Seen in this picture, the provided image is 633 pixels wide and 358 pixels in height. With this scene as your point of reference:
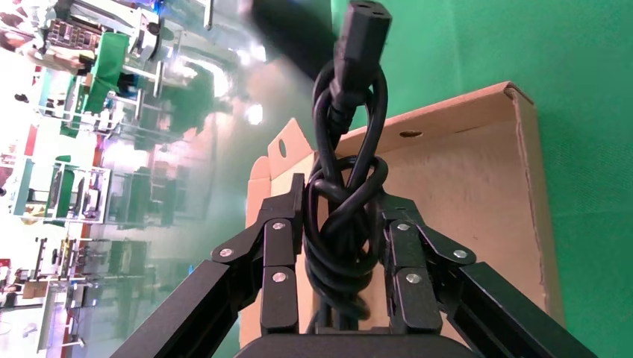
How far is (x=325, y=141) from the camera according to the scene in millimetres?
151

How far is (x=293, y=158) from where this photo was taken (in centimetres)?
39.0

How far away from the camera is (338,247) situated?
143 millimetres

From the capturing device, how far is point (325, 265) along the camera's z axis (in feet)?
0.461

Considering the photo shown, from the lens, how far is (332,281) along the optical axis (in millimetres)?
139

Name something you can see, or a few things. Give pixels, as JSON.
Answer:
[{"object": "power cord", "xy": [345, 223]}]
